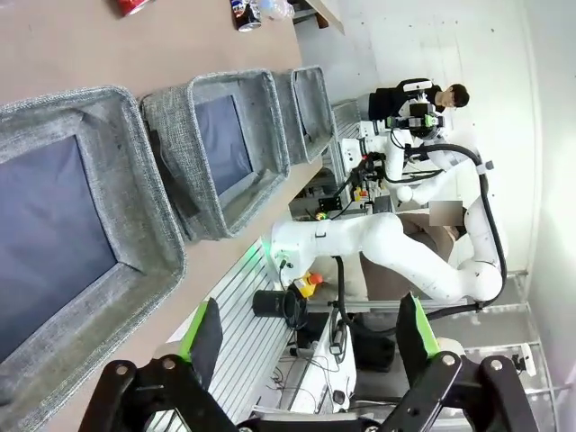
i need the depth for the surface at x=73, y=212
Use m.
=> around 0.290 m
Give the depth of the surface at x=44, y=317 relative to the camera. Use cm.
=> around 24.6 cm
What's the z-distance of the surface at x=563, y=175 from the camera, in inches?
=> around 88.8 in
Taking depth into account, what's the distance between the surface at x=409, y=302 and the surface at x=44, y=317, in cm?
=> around 32.1 cm
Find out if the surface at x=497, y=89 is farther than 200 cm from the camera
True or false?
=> true
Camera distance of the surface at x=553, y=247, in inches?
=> around 104.6 in
